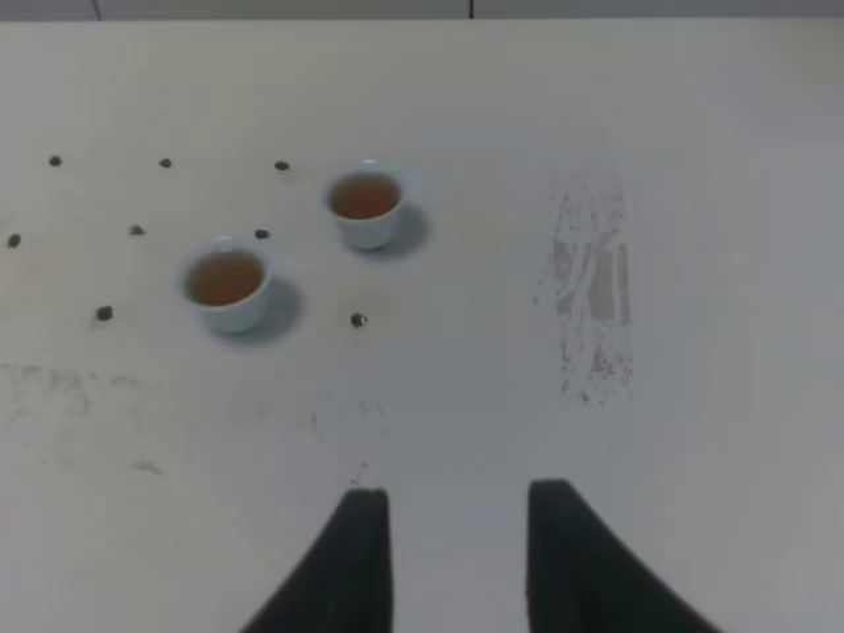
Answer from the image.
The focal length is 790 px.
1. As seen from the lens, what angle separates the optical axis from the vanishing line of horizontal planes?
approximately 50 deg
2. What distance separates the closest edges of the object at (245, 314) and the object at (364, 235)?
approximately 1.8 inches
